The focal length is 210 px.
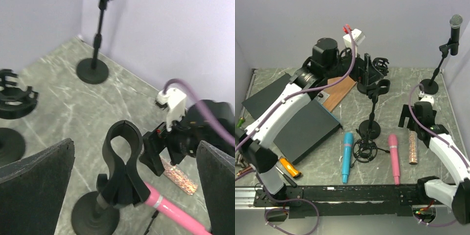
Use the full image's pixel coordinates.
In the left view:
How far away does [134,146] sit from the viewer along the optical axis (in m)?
0.262

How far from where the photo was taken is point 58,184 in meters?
0.125

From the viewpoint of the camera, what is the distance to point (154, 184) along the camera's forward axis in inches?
22.23

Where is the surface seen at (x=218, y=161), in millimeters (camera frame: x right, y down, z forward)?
(50, 22, 100)

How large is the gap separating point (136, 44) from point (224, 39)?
29.0 cm

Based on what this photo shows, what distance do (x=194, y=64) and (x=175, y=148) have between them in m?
0.364

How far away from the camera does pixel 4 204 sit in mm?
80

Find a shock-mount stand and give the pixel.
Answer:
[2,95]

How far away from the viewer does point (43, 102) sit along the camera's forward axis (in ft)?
2.090

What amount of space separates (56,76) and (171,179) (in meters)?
0.468

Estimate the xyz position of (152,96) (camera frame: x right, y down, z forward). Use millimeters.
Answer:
(122, -73, 731)

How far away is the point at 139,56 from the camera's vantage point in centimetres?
75.1

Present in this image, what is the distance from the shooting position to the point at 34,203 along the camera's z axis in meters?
0.100

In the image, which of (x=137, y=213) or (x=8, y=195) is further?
(x=137, y=213)

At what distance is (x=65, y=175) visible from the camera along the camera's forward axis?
0.136 meters

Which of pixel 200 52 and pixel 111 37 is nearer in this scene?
pixel 200 52

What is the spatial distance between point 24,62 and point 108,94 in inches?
10.53

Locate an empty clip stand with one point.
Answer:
[123, 156]

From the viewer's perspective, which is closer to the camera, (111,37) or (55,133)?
(55,133)
